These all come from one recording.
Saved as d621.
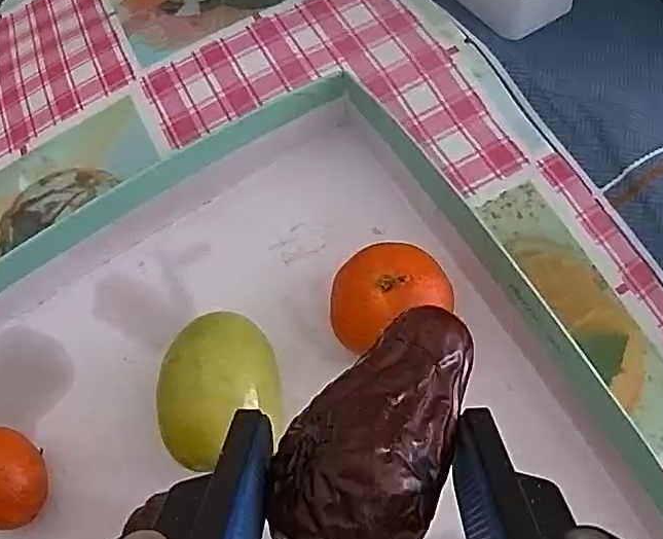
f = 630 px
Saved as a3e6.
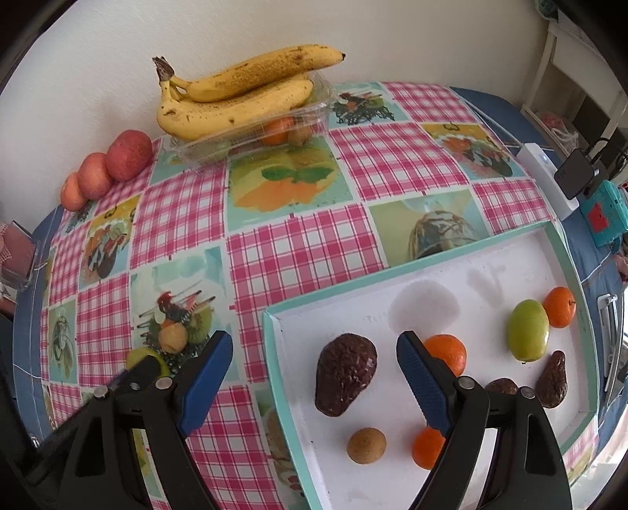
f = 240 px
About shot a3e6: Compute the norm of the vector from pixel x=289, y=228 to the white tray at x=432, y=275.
About 4.9 inches.
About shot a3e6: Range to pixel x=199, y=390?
About 2.8 inches from the camera.
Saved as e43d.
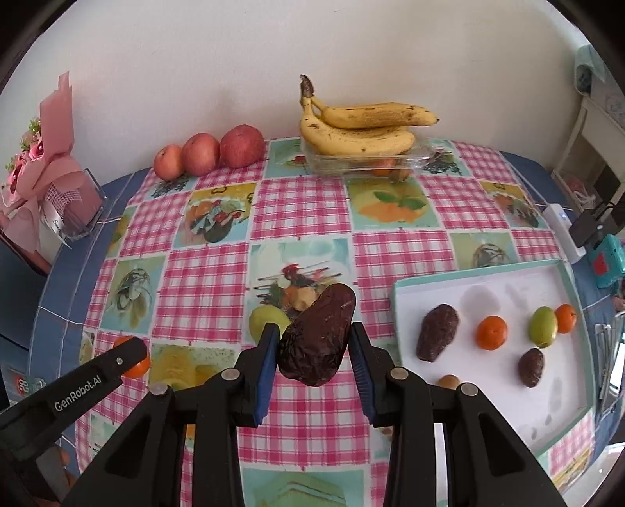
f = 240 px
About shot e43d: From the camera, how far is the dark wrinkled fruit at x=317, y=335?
Roughly 4.0 inches from the viewpoint.
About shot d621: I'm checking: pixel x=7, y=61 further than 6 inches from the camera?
yes
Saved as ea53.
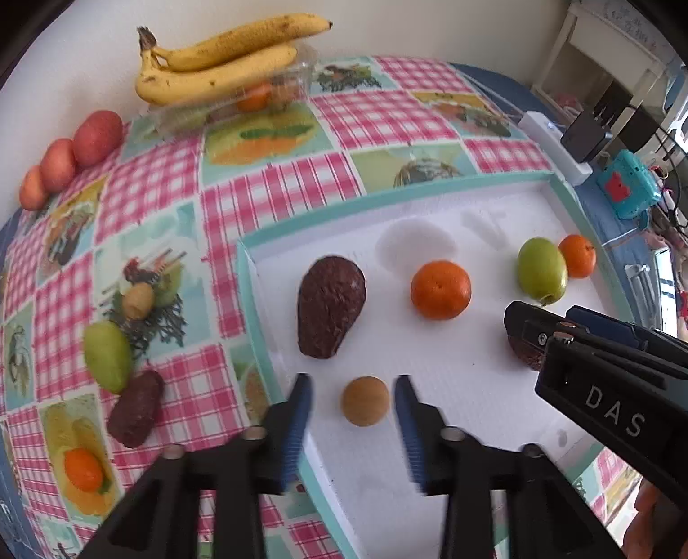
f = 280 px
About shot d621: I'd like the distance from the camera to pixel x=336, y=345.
Looks like 8.5 inches.
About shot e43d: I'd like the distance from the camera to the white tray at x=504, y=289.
Close to 8.9 inches.
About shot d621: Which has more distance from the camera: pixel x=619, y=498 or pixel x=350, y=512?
Pixel x=619, y=498 is more distant.
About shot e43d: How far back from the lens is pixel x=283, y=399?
Pixel x=283, y=399 sits about 7.9 inches away.
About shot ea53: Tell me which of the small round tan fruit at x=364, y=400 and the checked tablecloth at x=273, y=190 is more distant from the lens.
The checked tablecloth, by depth.
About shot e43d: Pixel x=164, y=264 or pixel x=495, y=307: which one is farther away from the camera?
Looks like pixel x=164, y=264.
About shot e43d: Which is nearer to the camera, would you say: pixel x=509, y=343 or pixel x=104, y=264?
That would be pixel x=509, y=343.
